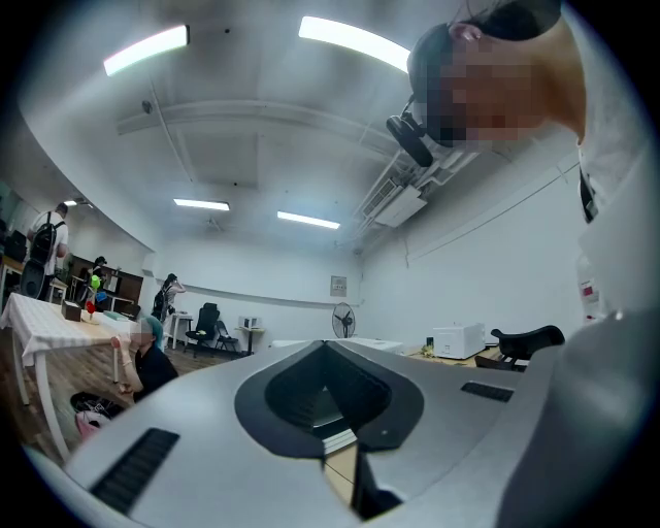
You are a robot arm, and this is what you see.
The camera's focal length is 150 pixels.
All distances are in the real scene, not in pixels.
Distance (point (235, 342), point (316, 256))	3.07m
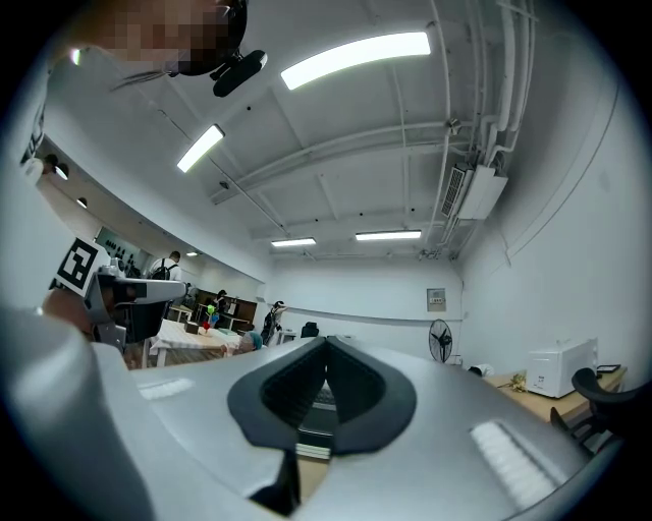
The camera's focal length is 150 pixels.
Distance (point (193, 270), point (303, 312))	5.57m
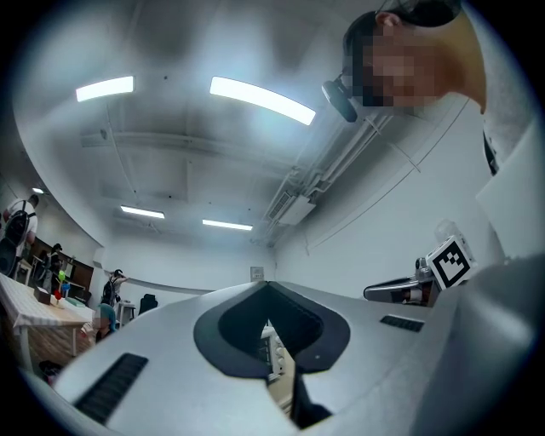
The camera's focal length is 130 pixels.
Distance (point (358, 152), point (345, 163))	0.27m
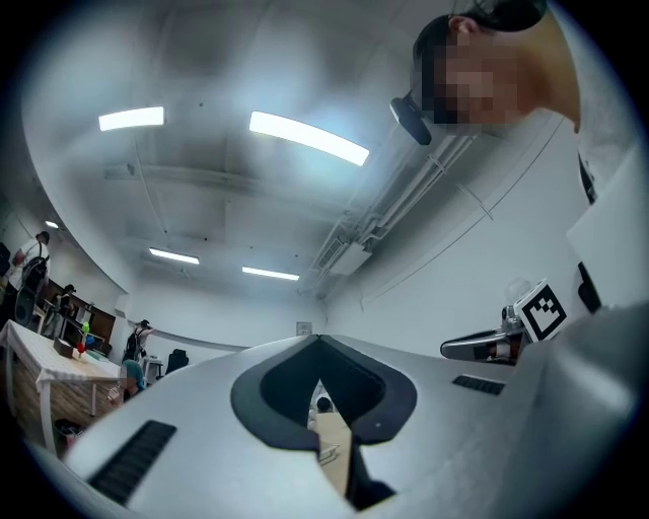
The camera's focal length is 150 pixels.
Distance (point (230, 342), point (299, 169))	4.14m
